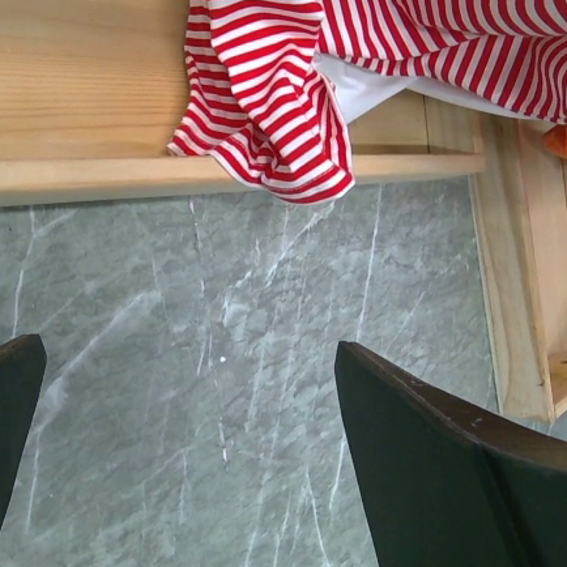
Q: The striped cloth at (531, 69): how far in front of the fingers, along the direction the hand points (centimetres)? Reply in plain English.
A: The axial distance from the jaws to the striped cloth at (531, 69) is 19.5 cm.
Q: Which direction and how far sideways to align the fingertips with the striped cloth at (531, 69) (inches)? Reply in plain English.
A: With respect to the gripper tips, the lateral displacement of the striped cloth at (531, 69) is 7.2 in right.
